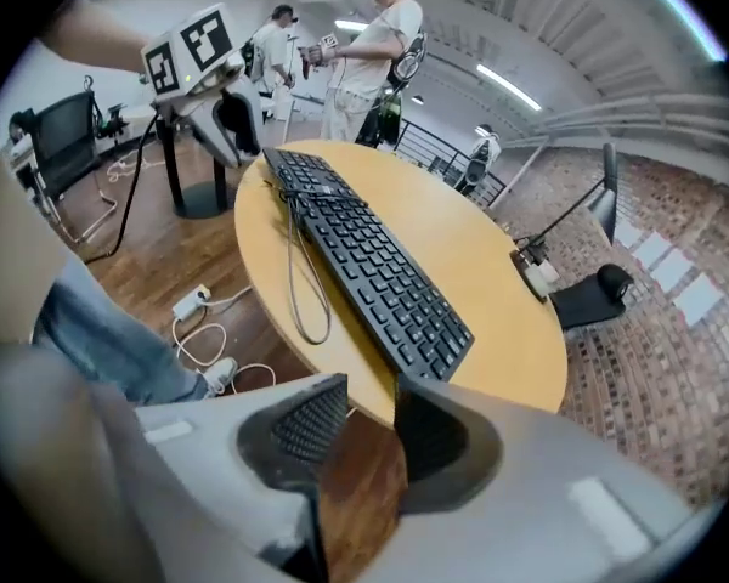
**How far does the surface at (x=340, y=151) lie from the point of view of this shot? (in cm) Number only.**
47.8

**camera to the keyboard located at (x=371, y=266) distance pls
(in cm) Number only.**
19.2

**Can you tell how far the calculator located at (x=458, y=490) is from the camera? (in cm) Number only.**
not in view

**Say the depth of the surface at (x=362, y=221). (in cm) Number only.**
23.8

